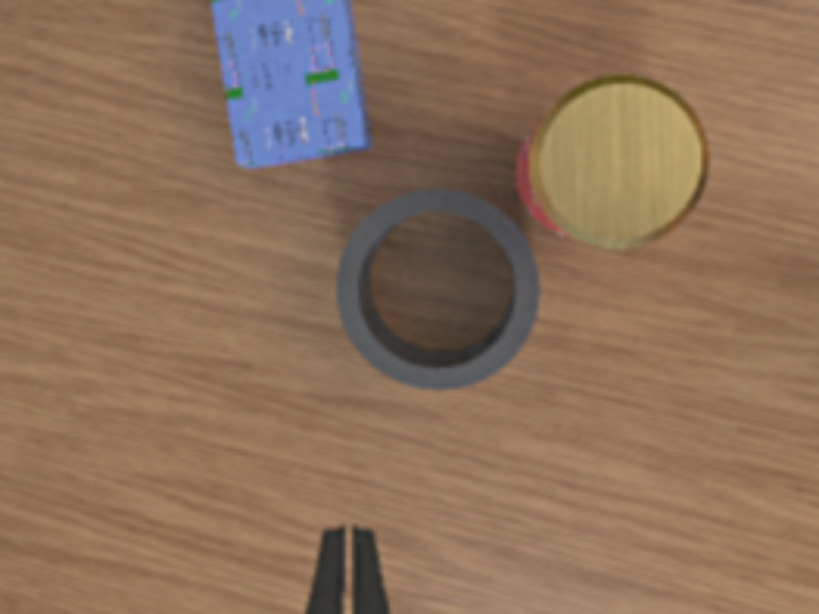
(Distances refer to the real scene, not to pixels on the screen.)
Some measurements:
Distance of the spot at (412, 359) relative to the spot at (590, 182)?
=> 5.6 inches.
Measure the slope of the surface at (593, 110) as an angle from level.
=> 1°.
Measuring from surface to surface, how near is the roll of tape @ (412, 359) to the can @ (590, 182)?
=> 0.4 inches.
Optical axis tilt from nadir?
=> 9°.
